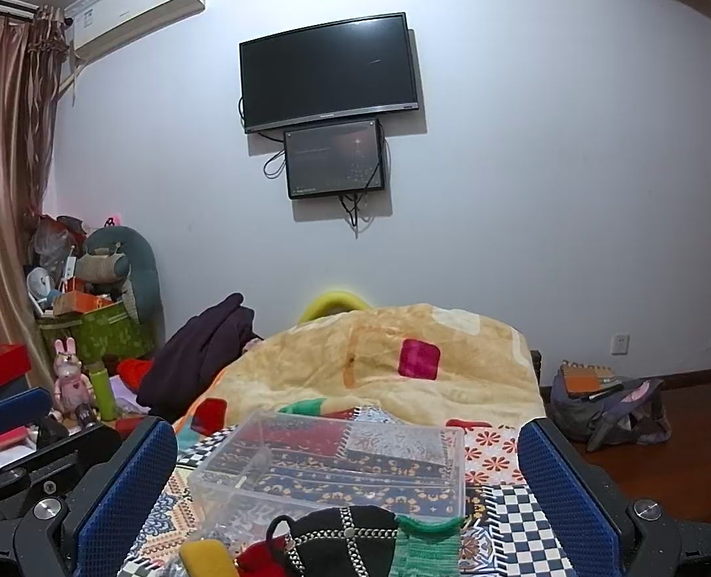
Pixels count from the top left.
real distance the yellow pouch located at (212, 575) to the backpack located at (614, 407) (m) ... 1.38
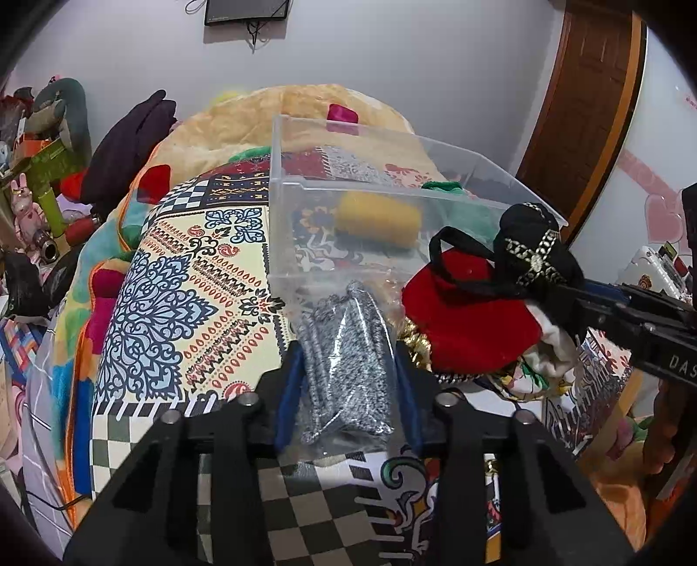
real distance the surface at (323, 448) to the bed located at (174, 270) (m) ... 0.15
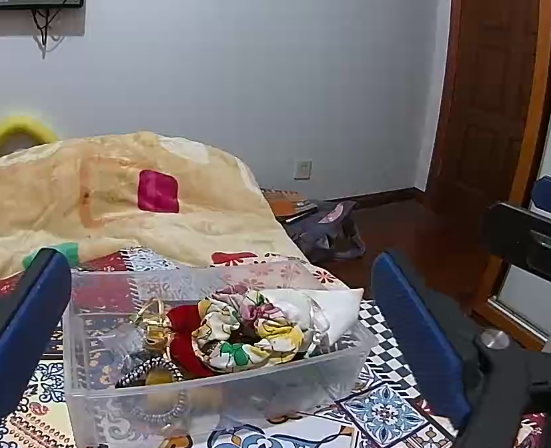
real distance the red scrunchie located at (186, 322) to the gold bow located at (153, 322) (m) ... 0.03
